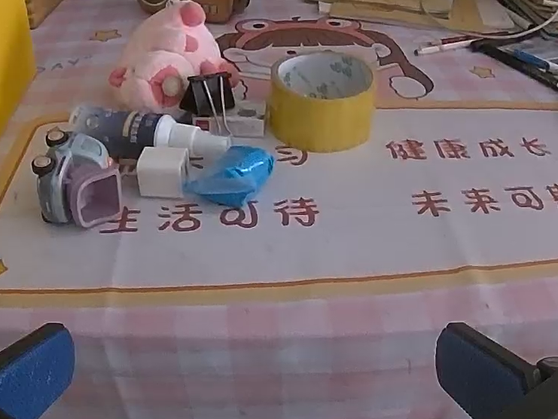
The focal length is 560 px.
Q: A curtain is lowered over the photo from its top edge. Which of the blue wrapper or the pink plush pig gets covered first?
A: the pink plush pig
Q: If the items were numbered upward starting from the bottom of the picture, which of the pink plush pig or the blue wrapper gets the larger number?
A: the pink plush pig
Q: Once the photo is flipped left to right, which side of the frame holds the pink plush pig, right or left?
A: right
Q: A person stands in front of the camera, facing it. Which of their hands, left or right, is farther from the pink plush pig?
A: left
